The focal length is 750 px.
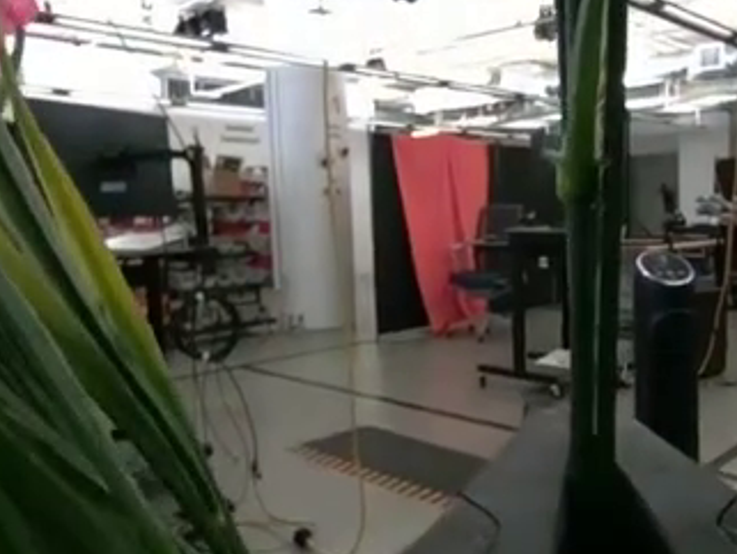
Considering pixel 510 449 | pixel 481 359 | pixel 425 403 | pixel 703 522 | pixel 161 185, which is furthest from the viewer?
pixel 481 359

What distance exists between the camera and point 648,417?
1.455 m

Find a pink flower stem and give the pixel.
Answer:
(586,162)

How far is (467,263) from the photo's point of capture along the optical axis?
222.73 inches

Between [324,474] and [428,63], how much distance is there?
3.526m

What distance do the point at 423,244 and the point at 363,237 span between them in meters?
0.453

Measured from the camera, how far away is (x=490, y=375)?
4.504 meters

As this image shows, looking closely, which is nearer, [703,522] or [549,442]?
[703,522]

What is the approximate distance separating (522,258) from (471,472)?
1.707 meters

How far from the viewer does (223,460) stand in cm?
329.4

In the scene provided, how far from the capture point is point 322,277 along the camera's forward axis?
5.779 m

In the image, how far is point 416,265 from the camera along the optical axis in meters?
5.689

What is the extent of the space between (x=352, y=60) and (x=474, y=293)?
192.5cm

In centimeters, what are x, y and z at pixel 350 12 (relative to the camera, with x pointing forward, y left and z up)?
(553.8, 10.9, 190.1)

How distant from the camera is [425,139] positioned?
5651 mm

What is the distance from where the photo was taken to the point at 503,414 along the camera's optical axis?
3755 mm

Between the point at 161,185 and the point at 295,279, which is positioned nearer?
the point at 161,185

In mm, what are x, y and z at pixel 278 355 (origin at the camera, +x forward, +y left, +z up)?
(5299, 589, -539)
